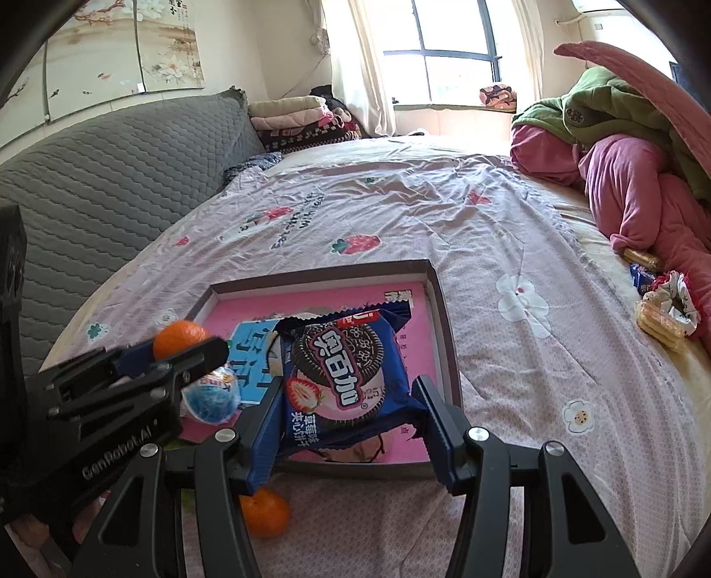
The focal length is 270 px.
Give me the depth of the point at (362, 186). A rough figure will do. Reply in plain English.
The camera is separated from the point at (362, 186) by 0.61 meters.
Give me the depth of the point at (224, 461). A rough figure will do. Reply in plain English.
The camera is separated from the point at (224, 461) by 0.07 meters.
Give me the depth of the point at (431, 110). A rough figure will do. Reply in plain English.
The camera is separated from the point at (431, 110) by 2.06 meters.
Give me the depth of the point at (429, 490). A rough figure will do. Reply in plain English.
The camera is separated from the point at (429, 490) by 0.15 meters.
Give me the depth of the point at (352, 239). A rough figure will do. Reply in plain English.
The camera is separated from the point at (352, 239) by 0.43 meters.
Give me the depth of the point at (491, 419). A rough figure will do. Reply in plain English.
The camera is separated from the point at (491, 419) by 0.18 meters.
